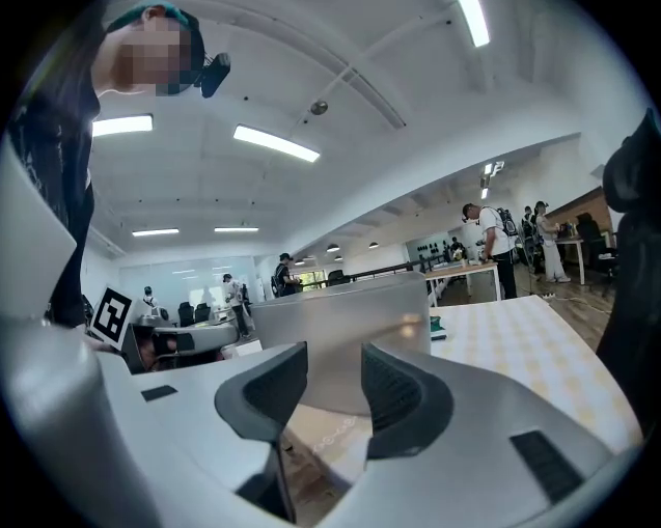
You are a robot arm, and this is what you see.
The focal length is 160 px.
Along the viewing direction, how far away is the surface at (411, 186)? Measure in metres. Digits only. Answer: 2.8
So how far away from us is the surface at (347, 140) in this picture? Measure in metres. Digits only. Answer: 3.1
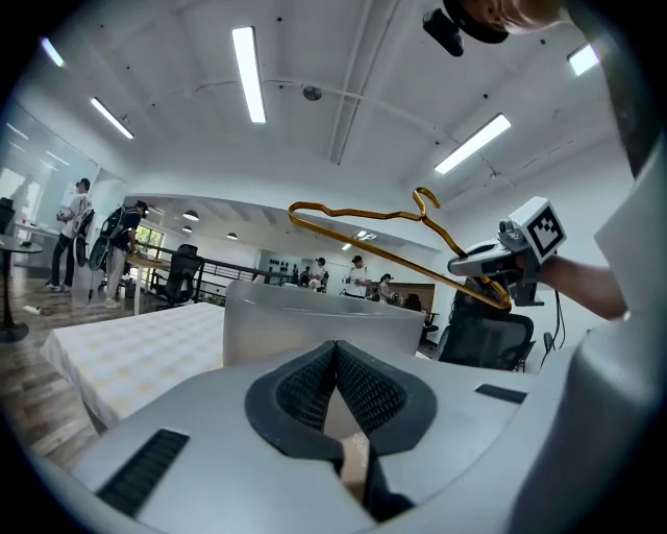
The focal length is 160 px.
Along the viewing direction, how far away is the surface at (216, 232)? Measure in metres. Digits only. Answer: 5.3
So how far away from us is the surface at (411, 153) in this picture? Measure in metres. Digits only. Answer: 2.7
